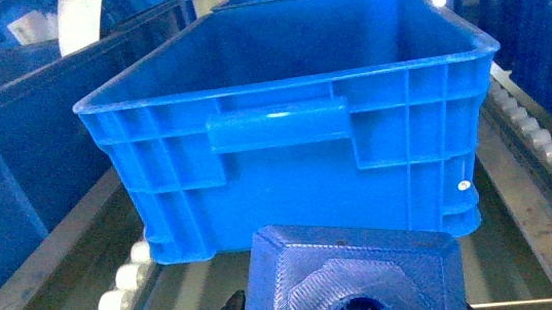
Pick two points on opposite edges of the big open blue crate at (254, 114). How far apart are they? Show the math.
Real span ≈ 29.5 cm
Edge pixels: (87, 130), (486, 92)
Span in the image = √((486 - 87)² + (130 - 92)²) = 401 px
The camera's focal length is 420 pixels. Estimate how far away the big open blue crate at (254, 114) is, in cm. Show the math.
Distance from the camera = focal length × real span / span in the image = 420 × 29.5 / 401 = 30.9 cm
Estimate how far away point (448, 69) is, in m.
0.277
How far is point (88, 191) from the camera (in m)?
0.519
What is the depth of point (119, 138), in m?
0.315
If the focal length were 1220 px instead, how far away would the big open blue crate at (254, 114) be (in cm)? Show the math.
Distance from the camera = focal length × real span / span in the image = 1220 × 29.5 / 401 = 89.8 cm
